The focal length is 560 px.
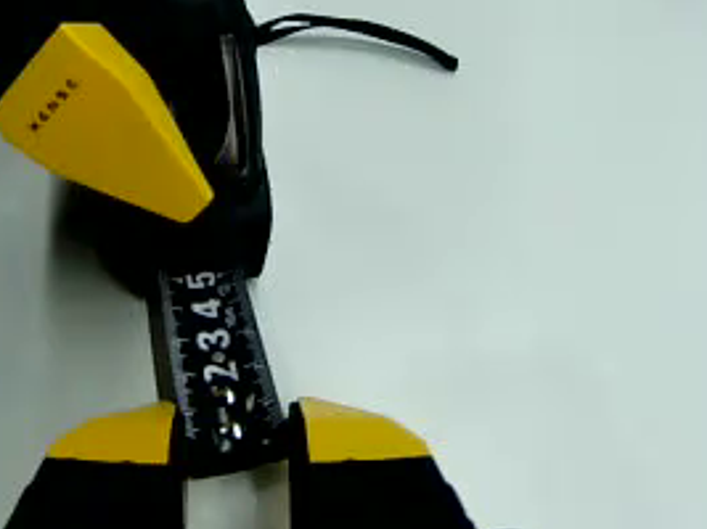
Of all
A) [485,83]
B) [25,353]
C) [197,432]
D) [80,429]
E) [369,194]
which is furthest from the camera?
[485,83]

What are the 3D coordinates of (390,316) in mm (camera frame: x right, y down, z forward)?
(11, 15, 161)

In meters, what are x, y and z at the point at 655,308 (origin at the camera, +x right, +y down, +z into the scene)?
(0.102, 0.020, 0.170)

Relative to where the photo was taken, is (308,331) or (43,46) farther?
(308,331)

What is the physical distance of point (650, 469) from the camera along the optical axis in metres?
0.133

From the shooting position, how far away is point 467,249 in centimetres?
18.0

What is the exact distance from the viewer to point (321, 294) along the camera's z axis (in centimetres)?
16.3

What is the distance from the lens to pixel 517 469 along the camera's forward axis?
0.437 feet

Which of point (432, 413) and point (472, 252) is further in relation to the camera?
point (472, 252)

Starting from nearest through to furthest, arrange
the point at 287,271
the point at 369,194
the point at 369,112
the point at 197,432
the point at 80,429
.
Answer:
the point at 80,429, the point at 197,432, the point at 287,271, the point at 369,194, the point at 369,112

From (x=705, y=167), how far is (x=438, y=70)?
0.459 feet

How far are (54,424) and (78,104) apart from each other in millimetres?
81

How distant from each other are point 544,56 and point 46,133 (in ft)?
0.831

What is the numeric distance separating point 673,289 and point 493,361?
0.078m

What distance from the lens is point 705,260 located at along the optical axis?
7.28 inches

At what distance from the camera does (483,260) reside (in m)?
0.177

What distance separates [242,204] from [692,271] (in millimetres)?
161

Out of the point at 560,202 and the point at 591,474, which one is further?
the point at 560,202

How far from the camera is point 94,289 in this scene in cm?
15.3

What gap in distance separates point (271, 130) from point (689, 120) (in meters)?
0.214

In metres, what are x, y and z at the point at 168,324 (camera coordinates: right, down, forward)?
(-0.046, 0.016, 0.135)

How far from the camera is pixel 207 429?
0.378ft

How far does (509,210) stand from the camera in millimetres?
193
